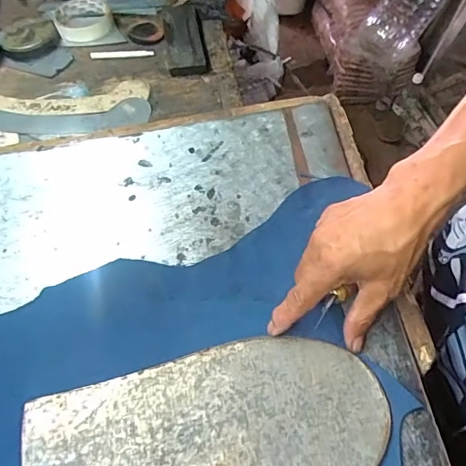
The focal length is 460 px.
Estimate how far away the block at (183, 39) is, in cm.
67.2
